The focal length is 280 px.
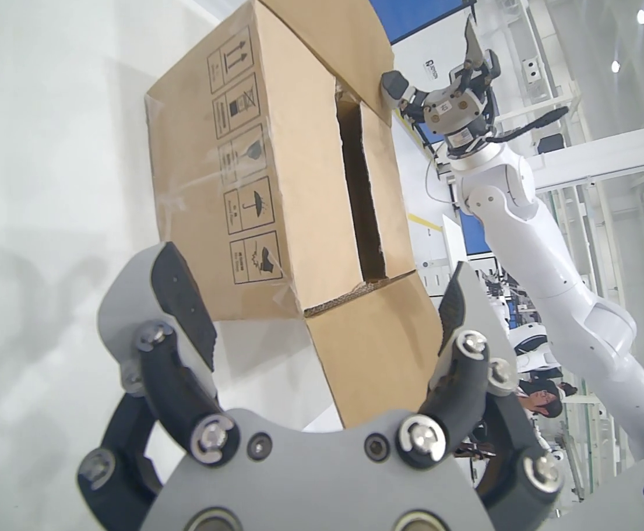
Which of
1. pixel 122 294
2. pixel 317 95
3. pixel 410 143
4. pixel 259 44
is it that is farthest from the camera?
pixel 410 143

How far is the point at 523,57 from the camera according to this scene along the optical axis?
4530 millimetres

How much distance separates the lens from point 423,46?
8.756 ft

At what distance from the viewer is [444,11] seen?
2.28 m

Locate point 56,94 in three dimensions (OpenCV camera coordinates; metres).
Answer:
(-0.221, -0.141, 0.206)

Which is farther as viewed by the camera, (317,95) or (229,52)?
(317,95)

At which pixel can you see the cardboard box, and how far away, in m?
(287,134), 0.197 m

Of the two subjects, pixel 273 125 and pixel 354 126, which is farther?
pixel 354 126

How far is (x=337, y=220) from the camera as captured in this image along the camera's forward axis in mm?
241

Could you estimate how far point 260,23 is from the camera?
185 millimetres

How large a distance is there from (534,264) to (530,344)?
1699mm

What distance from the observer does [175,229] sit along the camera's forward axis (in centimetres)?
24.8

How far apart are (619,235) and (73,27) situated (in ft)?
24.01

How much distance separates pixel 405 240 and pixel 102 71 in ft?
1.29

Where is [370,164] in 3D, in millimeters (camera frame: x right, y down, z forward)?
(60, -125, 337)

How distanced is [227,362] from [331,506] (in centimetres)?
29.9

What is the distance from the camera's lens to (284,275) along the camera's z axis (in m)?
0.18

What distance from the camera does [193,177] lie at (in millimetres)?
229
